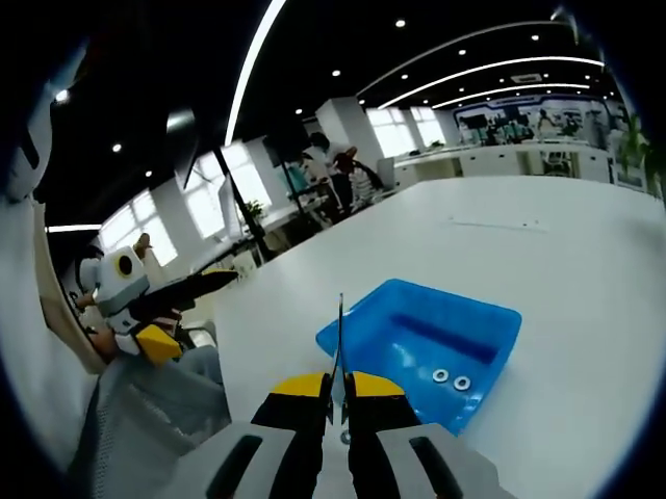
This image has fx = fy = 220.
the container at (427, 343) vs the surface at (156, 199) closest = The container at (427, 343)
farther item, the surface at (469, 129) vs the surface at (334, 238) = The surface at (469, 129)
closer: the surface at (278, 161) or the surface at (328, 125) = The surface at (278, 161)
